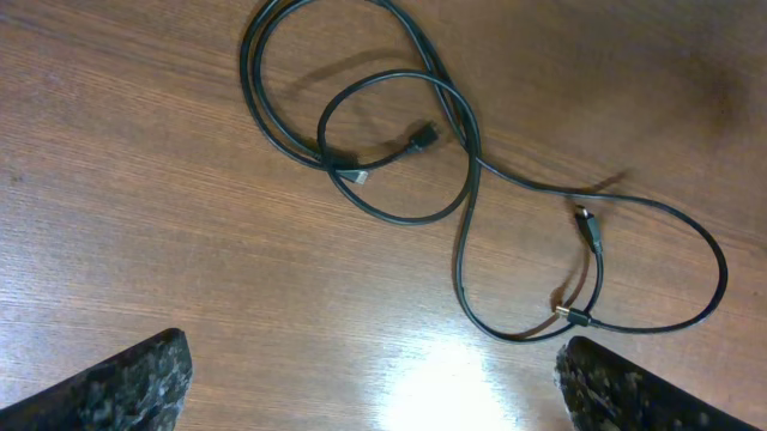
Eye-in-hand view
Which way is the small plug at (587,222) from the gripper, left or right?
right
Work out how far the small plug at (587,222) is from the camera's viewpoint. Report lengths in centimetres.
37.6 cm
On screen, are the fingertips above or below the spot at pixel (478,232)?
below
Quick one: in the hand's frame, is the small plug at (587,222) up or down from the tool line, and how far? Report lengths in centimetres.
down 9.9 cm
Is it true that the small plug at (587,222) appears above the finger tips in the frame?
yes
